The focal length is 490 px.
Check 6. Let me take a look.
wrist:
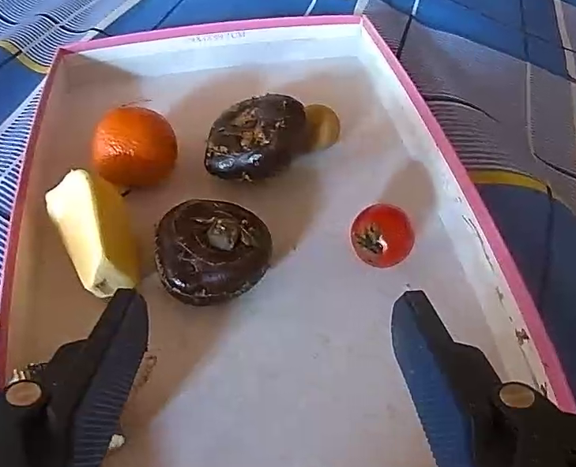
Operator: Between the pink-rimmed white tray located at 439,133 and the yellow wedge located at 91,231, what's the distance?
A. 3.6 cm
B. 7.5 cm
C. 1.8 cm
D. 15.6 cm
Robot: D
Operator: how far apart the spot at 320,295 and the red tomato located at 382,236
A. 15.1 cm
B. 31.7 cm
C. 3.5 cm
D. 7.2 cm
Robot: C
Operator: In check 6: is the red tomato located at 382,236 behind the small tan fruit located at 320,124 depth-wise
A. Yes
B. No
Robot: B
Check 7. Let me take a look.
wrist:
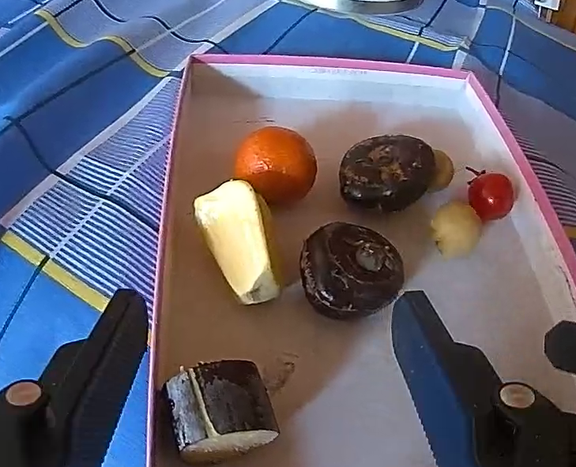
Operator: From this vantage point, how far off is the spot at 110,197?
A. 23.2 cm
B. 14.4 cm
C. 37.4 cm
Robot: A
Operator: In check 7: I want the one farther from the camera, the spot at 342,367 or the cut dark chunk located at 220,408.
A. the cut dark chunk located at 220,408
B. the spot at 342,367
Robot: B
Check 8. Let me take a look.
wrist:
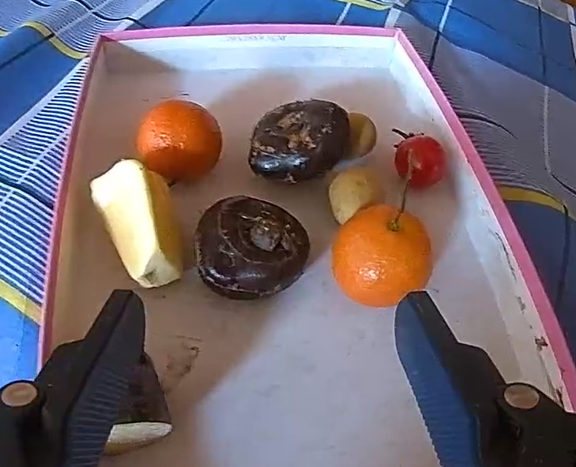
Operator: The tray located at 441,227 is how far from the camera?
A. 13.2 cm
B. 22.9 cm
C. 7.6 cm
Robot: B
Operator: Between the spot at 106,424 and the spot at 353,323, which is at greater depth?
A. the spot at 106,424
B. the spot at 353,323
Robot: B
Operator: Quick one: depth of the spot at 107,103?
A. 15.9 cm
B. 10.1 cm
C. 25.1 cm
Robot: C
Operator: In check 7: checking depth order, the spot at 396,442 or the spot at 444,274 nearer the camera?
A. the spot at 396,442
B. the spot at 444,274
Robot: A
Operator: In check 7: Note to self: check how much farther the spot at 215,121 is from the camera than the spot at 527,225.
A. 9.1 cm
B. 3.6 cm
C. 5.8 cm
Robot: B
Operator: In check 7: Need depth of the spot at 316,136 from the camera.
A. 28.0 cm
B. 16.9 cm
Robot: A
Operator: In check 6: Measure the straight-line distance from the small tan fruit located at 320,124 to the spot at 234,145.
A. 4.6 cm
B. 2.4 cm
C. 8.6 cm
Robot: A
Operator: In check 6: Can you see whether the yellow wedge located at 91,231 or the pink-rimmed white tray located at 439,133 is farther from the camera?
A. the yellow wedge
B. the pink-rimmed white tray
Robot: B
